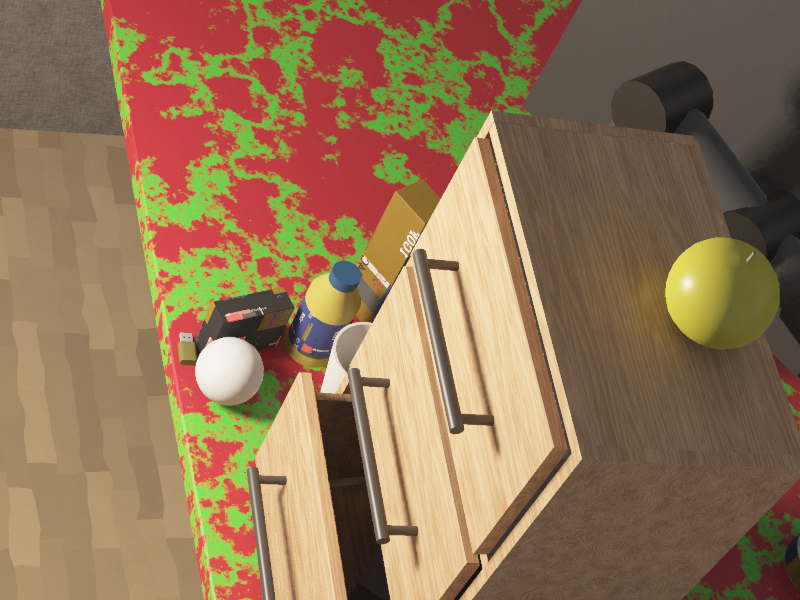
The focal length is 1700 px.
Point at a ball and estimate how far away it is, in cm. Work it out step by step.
Location: (229, 371)
Edges: (195, 371), (263, 371)
Apparent span = 263 − 195 = 68 px
Real span ≈ 6.5 cm
Depth = focal length × real span / apparent span = 1700 × 6.5 / 68 = 162.5 cm
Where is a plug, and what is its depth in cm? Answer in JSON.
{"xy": [187, 349], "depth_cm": 169.4}
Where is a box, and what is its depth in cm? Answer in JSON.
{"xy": [393, 245], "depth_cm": 171.8}
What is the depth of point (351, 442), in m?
1.625
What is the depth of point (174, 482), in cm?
273.3
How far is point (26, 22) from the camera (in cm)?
286.5
